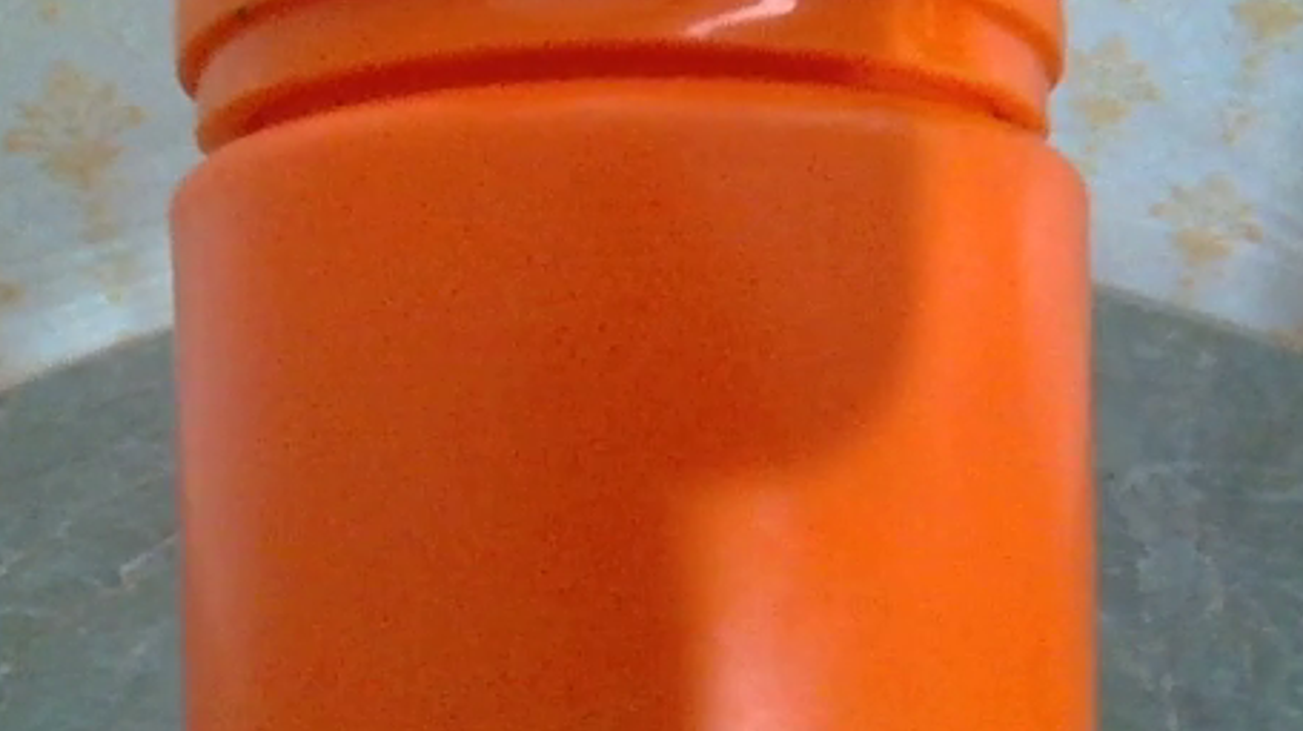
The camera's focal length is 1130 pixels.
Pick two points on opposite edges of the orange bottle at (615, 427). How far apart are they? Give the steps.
Actual span ~ 4.8 cm
Endpoints: (180, 438), (1088, 416)
Apparent span = sqrt((1088 - 180)**2 + (438 - 416)**2) = 908 px
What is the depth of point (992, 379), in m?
0.06
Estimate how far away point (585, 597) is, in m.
0.05
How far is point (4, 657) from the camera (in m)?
0.34
